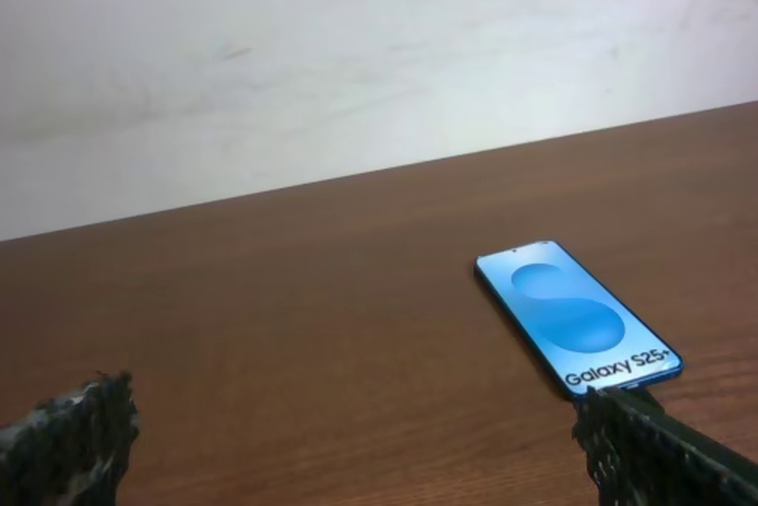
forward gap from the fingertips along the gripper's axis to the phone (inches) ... 7.1
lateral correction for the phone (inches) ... right 6.0
